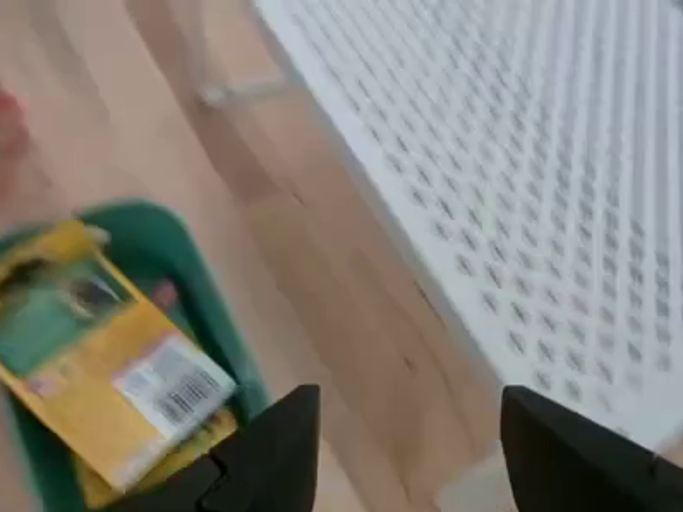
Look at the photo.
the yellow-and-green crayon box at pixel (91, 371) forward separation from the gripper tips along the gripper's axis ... 5.1in
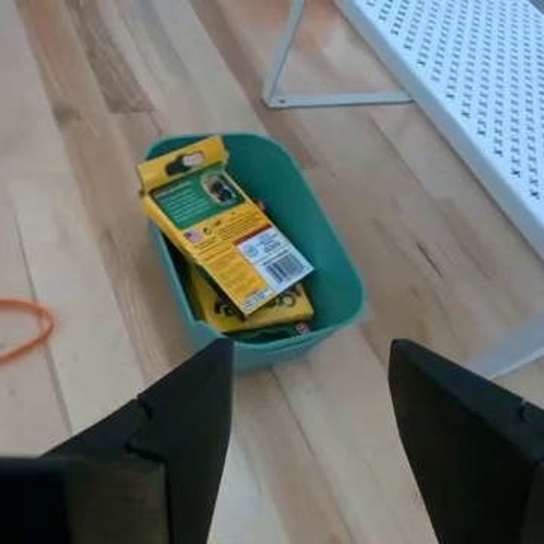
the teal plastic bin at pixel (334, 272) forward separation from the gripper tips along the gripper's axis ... 8.0in
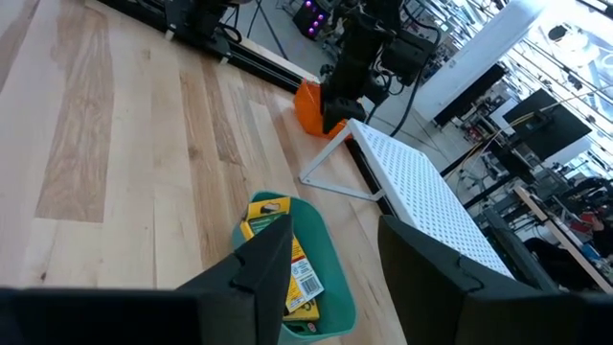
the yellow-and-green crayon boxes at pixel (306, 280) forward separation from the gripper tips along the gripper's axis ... 6.9in
